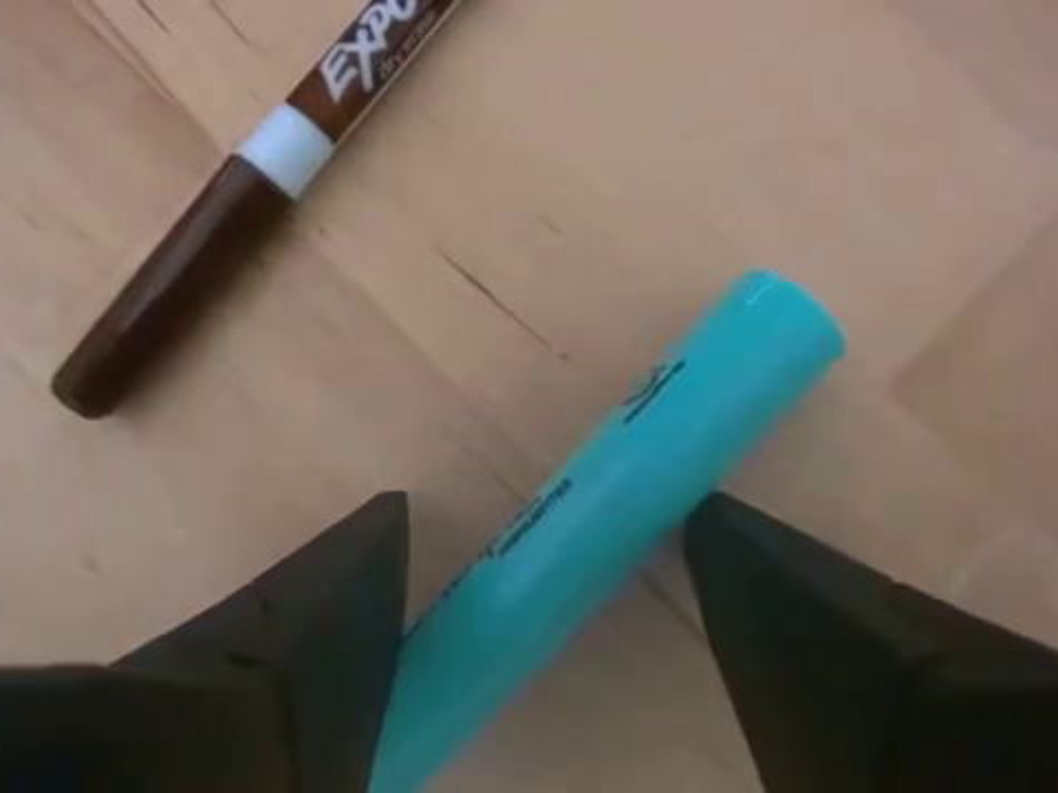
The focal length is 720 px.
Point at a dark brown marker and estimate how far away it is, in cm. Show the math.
Location: (252, 188)
Edges: (219, 169), (281, 219)
Apparent size = √((281 − 219)² + (219 − 169)²) = 80 px
Physical size ≈ 1.2 cm
Distance from the camera = focal length × physical size ÷ apparent size = 720 × 1.2 ÷ 80 = 10.8 cm
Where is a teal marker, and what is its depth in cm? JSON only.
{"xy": [607, 529], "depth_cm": 9.3}
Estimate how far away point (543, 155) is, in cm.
11.4
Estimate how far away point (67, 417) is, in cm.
11.6
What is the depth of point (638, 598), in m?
0.108
